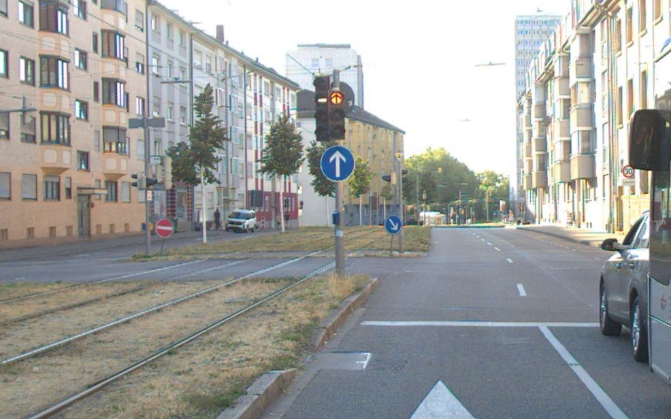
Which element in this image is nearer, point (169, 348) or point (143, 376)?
point (143, 376)

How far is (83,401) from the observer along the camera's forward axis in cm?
912

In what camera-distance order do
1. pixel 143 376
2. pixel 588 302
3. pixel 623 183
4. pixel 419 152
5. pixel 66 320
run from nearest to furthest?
1. pixel 143 376
2. pixel 66 320
3. pixel 588 302
4. pixel 419 152
5. pixel 623 183

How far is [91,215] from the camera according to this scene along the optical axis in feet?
216

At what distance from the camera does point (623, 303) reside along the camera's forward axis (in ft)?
41.5

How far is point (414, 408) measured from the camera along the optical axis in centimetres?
863

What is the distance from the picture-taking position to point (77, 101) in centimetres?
6411

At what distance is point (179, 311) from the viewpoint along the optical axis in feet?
57.8

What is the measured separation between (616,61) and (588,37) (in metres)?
8.61

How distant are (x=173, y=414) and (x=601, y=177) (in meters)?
54.9

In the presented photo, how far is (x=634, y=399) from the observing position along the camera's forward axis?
8957 mm

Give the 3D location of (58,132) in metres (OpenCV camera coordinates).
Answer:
(-14.28, -3.79, 59.27)

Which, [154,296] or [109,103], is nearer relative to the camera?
[154,296]

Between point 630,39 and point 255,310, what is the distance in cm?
3928

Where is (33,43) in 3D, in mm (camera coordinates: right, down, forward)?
(-15117, -8006, 57841)

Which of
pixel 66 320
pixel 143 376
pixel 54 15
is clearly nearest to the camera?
pixel 143 376

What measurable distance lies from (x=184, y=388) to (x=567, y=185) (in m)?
69.8

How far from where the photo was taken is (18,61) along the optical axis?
55758 millimetres

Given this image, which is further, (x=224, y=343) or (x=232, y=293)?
(x=232, y=293)

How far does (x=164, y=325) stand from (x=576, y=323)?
5.75 m

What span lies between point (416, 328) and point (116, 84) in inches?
2233

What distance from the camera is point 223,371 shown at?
10.4 meters

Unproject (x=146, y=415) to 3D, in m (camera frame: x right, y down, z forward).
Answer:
(-1.36, 1.43, 8.21)
